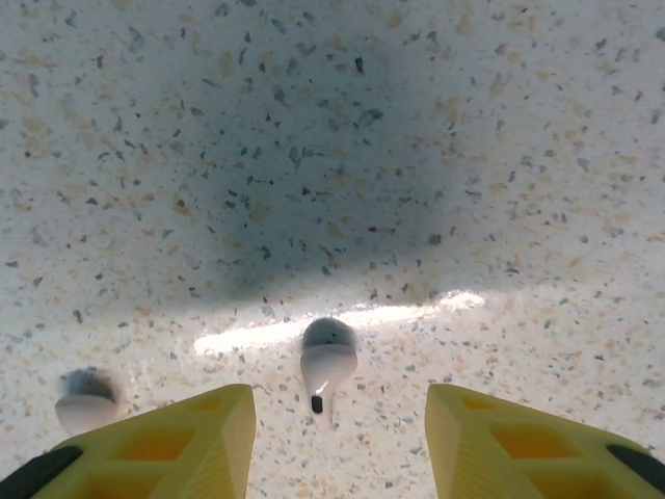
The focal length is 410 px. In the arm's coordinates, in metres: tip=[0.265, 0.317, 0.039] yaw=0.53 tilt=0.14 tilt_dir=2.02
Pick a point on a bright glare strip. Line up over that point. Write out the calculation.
Bright glare strip: at (255, 337)
Spot straight below the gripper: (338, 356)
Gap right in the picture ≈ -0.025 m
Gap up in the picture ≈ 0.001 m
Picture right, in the arm's axes = (cos(yaw), sin(yaw)) = (cos(0.53), sin(0.53)) = (0.863, 0.506)
Picture up, in the arm's axes = (-sin(yaw), cos(yaw)) = (-0.506, 0.863)
Move = gap right × picture right + gap up × picture up = -0.025 × (0.863, 0.506) + 0.001 × (-0.506, 0.863) = (-0.022, -0.012) m
Goal = tip + move = (0.265, 0.317) + (-0.022, -0.012) = (0.243, 0.305) m
Distance to move = √((-0.022)² + (-0.012)²) = 0.025 m
Lined up before the move (within 0.02 m)? 0.025 ≥ 0.02, so no
